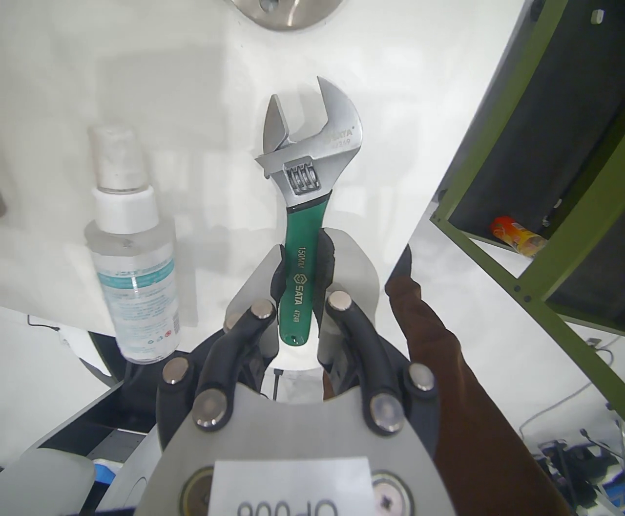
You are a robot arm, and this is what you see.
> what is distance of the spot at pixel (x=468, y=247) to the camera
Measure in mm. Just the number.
494
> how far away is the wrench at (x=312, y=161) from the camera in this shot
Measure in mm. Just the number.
105
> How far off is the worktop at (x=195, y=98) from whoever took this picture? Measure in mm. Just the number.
104
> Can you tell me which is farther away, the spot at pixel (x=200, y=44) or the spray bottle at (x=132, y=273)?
spray bottle at (x=132, y=273)
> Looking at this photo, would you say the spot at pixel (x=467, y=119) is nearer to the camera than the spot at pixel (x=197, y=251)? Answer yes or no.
yes
